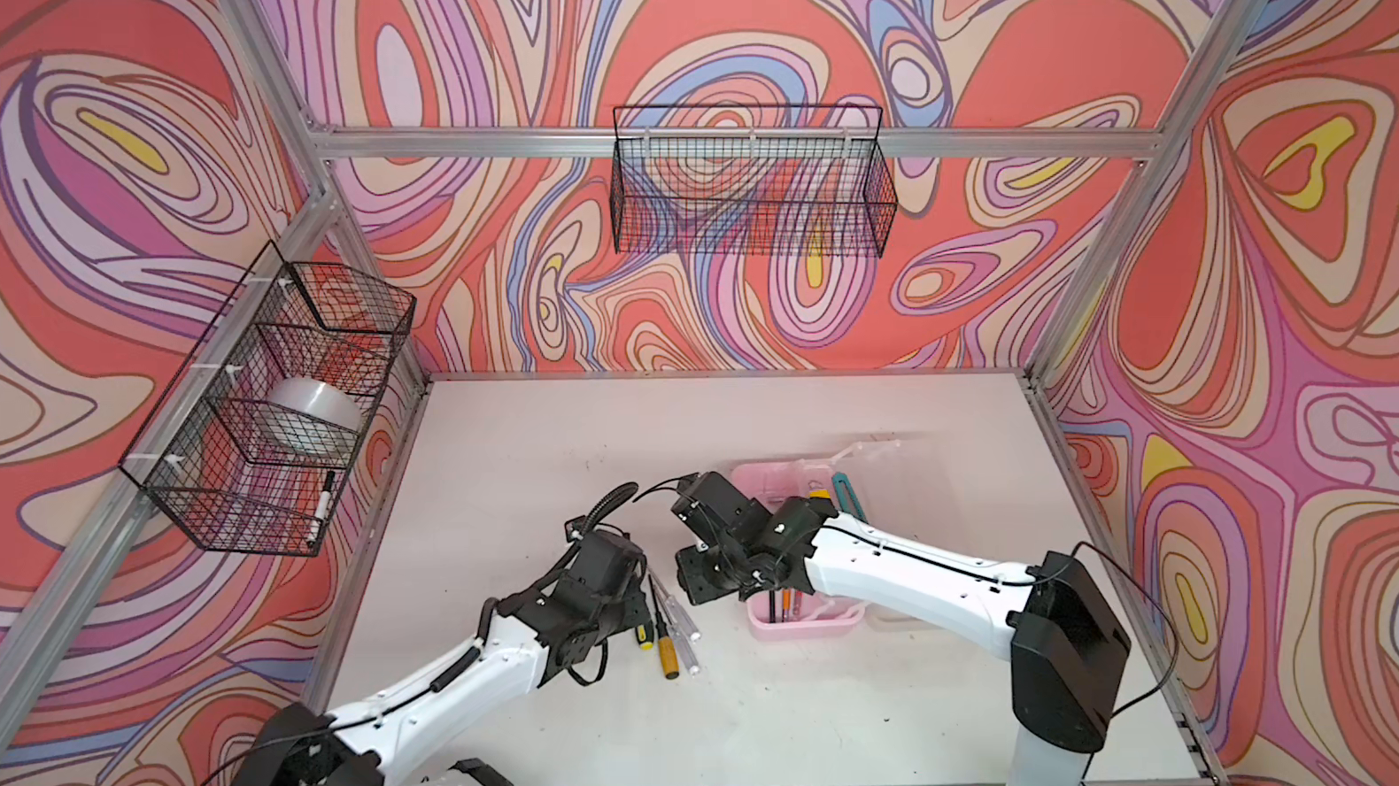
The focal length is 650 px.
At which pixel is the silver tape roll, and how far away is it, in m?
(313, 406), 0.745 m
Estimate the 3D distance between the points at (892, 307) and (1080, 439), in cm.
40.9
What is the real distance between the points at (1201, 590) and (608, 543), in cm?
80.1
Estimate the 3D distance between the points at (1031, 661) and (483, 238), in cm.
97.2
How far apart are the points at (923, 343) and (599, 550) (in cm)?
84.7
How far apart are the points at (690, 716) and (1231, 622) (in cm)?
70.3
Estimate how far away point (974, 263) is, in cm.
111.7
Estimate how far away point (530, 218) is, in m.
1.04
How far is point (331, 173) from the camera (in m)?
0.94
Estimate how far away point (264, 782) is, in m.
0.42
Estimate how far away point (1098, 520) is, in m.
1.09
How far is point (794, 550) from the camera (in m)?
0.58
